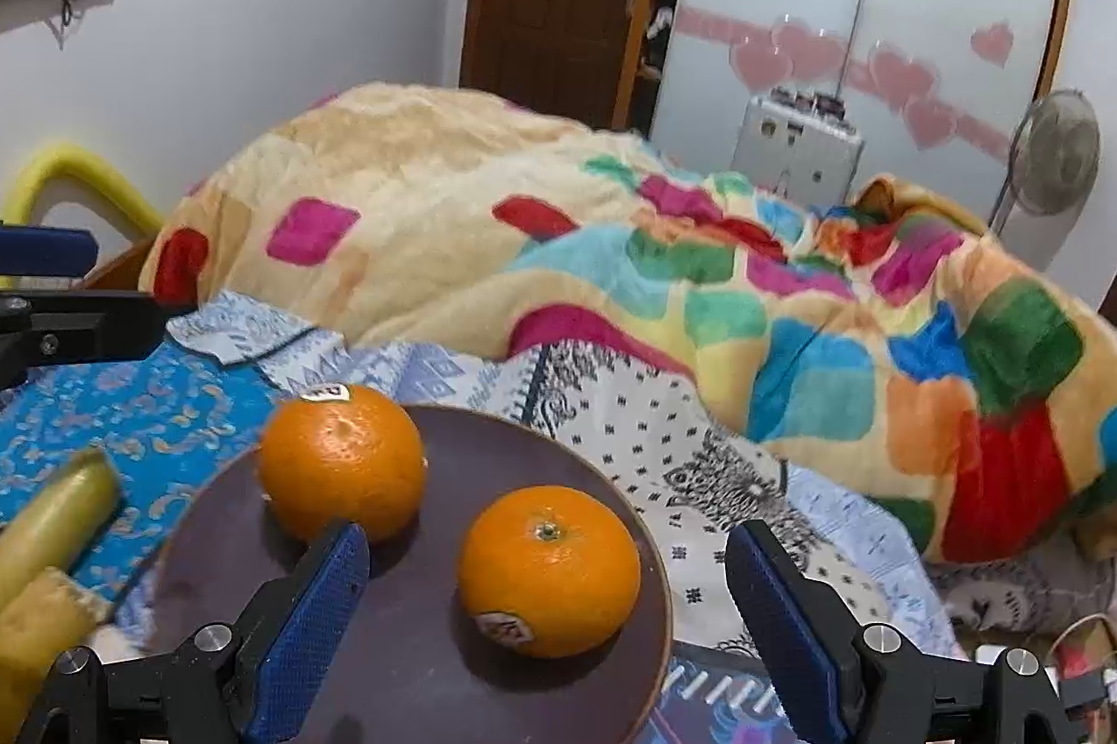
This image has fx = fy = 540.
vertically in the picture, does the small orange at column 551, row 567 go down or up to reach the dark round plate at column 435, row 737? Format: JSON Answer: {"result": "down"}
Looking at this image, is the small orange at column 551, row 567 too wide for a gripper whose fingers open to 1.1 inches? Format: JSON Answer: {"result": true}
